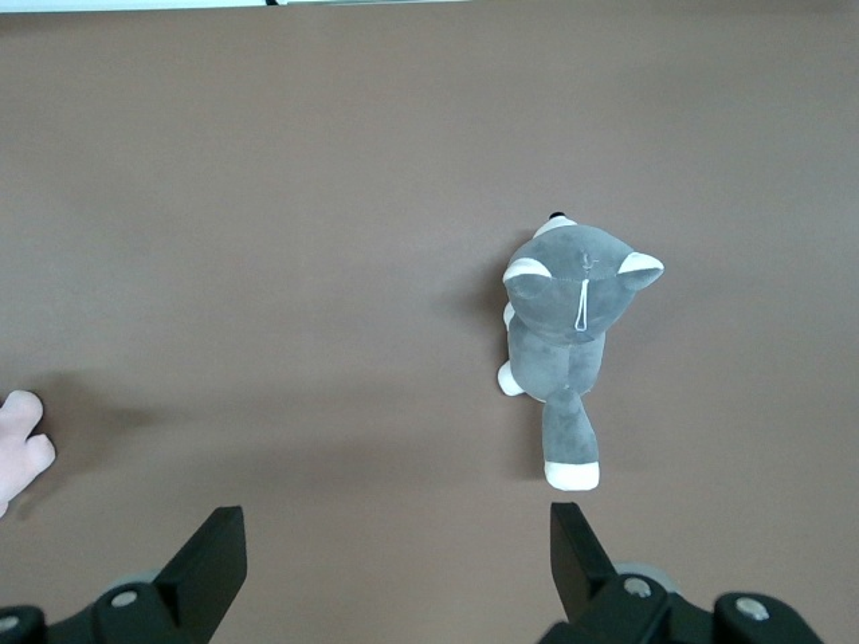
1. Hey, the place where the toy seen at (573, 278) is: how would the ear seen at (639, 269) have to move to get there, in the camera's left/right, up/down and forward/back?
Left: 56 millimetres / down: 8 millimetres / forward: 2 millimetres
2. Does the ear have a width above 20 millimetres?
Yep
